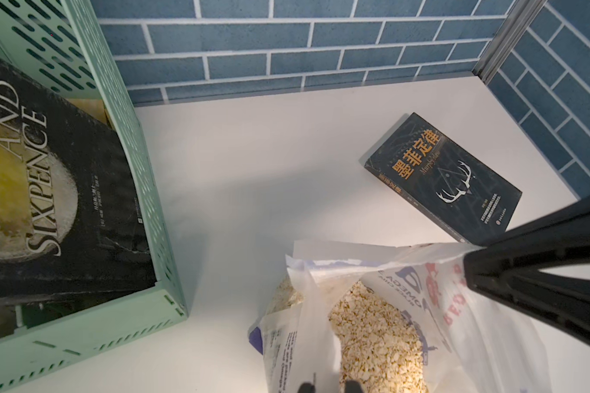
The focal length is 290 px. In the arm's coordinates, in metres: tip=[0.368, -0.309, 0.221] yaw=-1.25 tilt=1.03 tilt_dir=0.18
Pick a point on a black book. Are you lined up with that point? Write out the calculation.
Black book: at (418, 163)
Spot straight below the gripper: (330, 386)
Error right in the image ≈ 0.179 m
Error up in the image ≈ 0.285 m
Image right, in the arm's axes = (cos(yaw), sin(yaw)) = (cos(-1.25), sin(-1.25)) = (0.315, -0.949)
Image up, in the arm's axes = (-sin(yaw), cos(yaw)) = (0.949, 0.315)
Move = error right · image right + error up · image up = 0.179 · (0.315, -0.949) + 0.285 · (0.949, 0.315) = (0.327, -0.080) m
New position = tip + move = (0.368, -0.309) + (0.327, -0.080) = (0.695, -0.389) m
Length of the move = √(0.327² + (-0.080)²) = 0.337 m
Lined up (within 0.02 m)? 0.337 ≥ 0.02, so no
